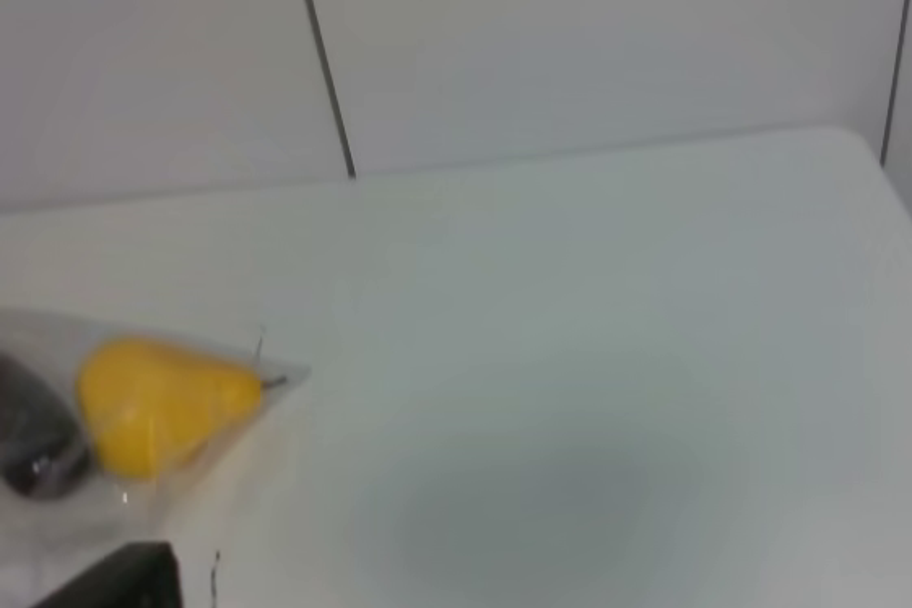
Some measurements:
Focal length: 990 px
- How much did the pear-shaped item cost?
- Can't tell from a photo.
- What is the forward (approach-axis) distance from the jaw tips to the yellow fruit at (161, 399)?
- ~14.9 inches.
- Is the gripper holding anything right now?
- I can't see it holding anything, though little of the gripper is clearly in view.
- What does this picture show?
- A yellow pear-shaped item and a dark object lie in clear plastic at the left of a mostly empty, pale surface, with light panels behind it.
